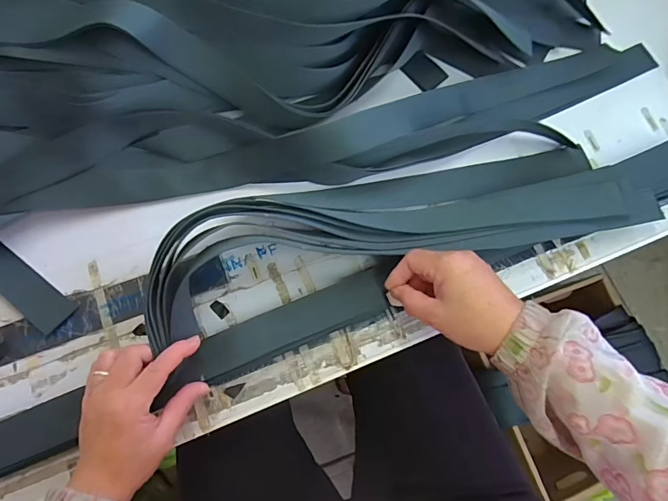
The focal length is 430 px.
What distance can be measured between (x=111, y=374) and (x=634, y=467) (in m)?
0.39

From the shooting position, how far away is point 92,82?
1.383ft

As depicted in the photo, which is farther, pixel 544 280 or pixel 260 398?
pixel 544 280

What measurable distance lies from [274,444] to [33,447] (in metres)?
0.23

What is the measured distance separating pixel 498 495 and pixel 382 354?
185 millimetres

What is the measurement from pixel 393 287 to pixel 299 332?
105mm

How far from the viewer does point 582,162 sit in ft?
1.69

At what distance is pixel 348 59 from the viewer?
491 mm

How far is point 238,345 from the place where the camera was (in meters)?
0.42

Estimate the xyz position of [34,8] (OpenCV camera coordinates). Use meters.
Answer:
(-0.290, -0.234, 0.400)

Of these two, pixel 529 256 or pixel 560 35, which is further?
pixel 560 35

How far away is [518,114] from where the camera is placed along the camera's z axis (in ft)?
1.72

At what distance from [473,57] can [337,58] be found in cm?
17.6

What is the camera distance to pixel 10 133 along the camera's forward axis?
414 mm

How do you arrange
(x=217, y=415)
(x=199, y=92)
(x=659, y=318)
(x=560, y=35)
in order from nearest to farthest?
(x=217, y=415)
(x=199, y=92)
(x=560, y=35)
(x=659, y=318)

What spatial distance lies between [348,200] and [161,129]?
223mm

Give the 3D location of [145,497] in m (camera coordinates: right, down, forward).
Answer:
(-0.301, 0.394, 0.670)

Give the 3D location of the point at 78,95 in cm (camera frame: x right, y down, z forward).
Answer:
(-25.9, -15.7, 42.1)

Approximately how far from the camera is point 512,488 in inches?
18.18

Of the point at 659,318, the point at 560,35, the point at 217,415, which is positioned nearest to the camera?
the point at 217,415

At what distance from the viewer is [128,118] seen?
45.2 centimetres

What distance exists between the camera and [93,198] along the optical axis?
0.46 m

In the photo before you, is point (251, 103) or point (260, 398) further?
point (251, 103)
